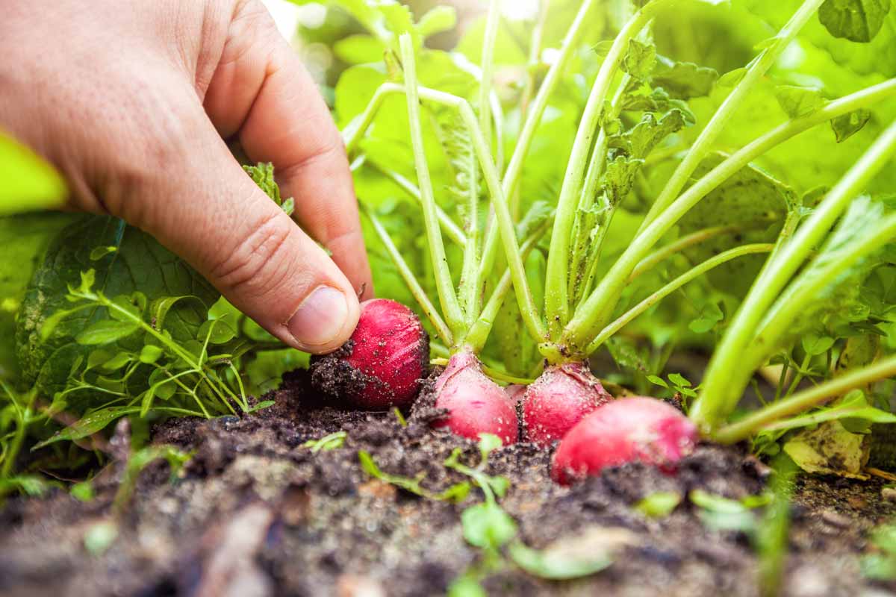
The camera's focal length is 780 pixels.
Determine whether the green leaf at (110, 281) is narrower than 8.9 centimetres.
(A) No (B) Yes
(B)
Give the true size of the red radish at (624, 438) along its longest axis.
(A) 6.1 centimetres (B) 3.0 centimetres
(B)
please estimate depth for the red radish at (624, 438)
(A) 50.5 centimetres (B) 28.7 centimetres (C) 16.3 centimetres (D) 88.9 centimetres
(C)
